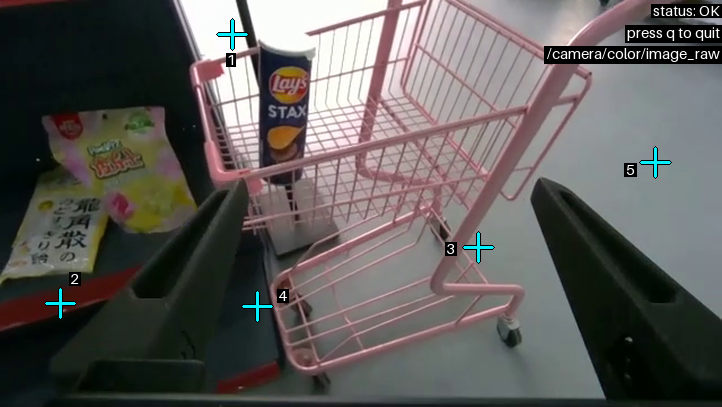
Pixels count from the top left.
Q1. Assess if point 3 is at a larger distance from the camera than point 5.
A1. nope

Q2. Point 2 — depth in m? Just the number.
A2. 0.57

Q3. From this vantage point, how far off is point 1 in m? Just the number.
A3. 2.31

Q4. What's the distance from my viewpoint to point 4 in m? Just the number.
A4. 0.94

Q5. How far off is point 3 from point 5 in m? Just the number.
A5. 1.01

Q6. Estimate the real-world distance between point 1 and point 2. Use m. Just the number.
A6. 2.14

